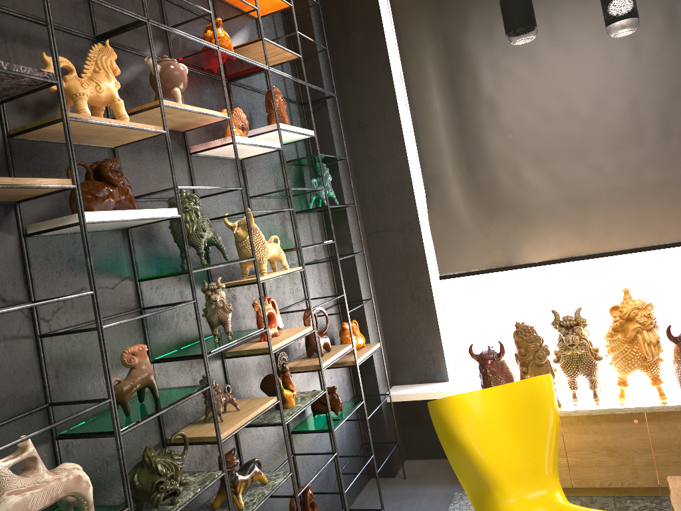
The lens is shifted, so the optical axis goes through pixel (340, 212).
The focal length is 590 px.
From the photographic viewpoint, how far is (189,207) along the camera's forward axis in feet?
8.05

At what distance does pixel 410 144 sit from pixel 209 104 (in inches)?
72.3

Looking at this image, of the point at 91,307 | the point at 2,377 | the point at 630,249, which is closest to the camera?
the point at 2,377

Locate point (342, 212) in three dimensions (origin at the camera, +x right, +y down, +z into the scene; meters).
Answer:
(0.01, 0.00, 4.23)

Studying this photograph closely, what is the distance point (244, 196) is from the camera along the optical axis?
2778 mm

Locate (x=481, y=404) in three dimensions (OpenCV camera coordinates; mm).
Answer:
(697, 943, 2901)

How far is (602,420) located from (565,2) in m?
2.64

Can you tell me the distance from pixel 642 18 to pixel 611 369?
228 cm

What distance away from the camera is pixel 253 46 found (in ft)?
11.1

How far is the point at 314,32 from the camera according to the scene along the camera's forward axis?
168 inches

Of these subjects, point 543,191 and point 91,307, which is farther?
point 543,191

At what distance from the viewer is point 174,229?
8.14 feet

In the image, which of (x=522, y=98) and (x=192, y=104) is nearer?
(x=192, y=104)

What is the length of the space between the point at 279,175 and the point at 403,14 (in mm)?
1594

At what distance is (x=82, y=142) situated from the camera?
2.23 m

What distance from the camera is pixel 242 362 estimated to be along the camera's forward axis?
299cm

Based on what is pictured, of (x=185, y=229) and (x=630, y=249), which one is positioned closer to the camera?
(x=185, y=229)

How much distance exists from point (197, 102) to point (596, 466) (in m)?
3.01

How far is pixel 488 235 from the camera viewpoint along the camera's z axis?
4156 millimetres

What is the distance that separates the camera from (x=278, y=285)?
3.49 meters

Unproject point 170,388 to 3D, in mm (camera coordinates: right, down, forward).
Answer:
(-674, 695, 2332)

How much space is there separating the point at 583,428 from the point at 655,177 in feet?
5.34

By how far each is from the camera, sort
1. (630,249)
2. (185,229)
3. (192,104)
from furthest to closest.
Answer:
(630,249)
(192,104)
(185,229)
